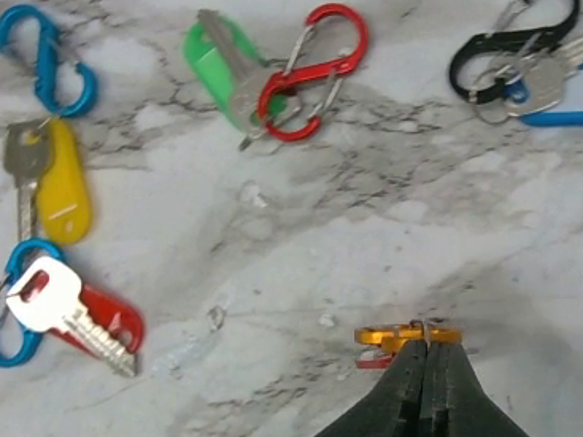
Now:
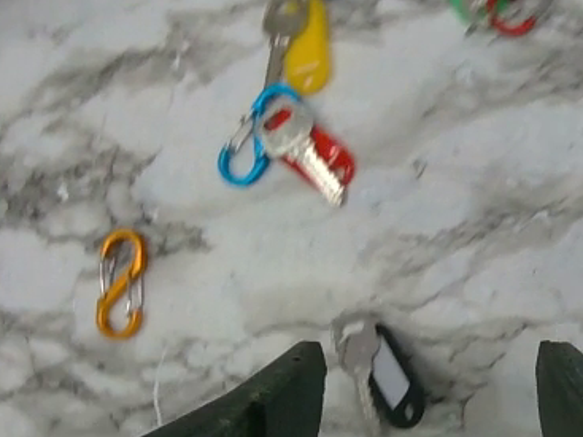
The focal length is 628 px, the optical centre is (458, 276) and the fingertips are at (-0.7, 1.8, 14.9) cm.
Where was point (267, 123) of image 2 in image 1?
[23, 292]
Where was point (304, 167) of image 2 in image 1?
[80, 338]
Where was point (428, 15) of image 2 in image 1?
[196, 126]
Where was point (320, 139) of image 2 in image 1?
[93, 301]
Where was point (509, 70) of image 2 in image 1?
[301, 184]
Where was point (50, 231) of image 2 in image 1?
out of view
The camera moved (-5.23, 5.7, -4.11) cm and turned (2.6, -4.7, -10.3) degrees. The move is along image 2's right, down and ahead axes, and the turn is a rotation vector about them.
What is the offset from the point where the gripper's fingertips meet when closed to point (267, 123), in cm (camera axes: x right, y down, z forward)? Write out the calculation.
Same point in image 1: (23, 292)
Lens distortion: small
Without the rotation = (23, 292) rotated by (-2.6, 4.7, 10.3) degrees = (97, 249)
Disparity in x = 97 - 267 = -170 px
Pixels from centre = 97 - 458 = -361 px
Depth = (focal length · move right - pixels from centre · move ahead) / disparity = (628 · (-5.23) - (-361) · (-4.11)) / (-170) = (-3284.44 - 1483.71) / (-170) = -4768.15 / (-170) = 28.0 cm
Right of the camera = (x - centre x) · depth / focal length = (267 - 458) · 28.0 / 628 = -8.5 cm
Down from the camera = (y - centre y) · depth / focal length = (123 - 276) · 28.0 / 628 = -6.8 cm
From the fingertips = (right, down, depth) - fingertips = (-8.5, -6.8, 28.0) - (-0.7, 1.8, 14.9) = (-7.8, -8.6, 13.1) cm
Is that point where the fingertips would close? no
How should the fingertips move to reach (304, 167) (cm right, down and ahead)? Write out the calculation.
Same point in image 1: (80, 338)
Lens distortion: small
Without the rotation = (80, 338) rotated by (-2.6, 4.7, 10.3) degrees = (139, 302)
Disparity in x = 139 - 304 = -165 px
Pixels from centre = 139 - 458 = -319 px
Depth = (focal length · move right - pixels from centre · move ahead) / disparity = (628 · (-5.23) - (-319) · (-4.11)) / (-165) = (-3284.44 - 1311.09) / (-165) = -4595.53 / (-165) = 27.9 cm
Right of the camera = (x - centre x) · depth / focal length = (304 - 458) · 27.9 / 628 = -6.8 cm
Down from the camera = (y - centre y) · depth / focal length = (167 - 276) · 27.9 / 628 = -4.8 cm
From the fingertips = (right, down, depth) - fingertips = (-6.8, -4.8, 27.9) - (-0.7, 1.8, 14.9) = (-6.1, -6.6, 13.0) cm
Is that point where the fingertips would close? no
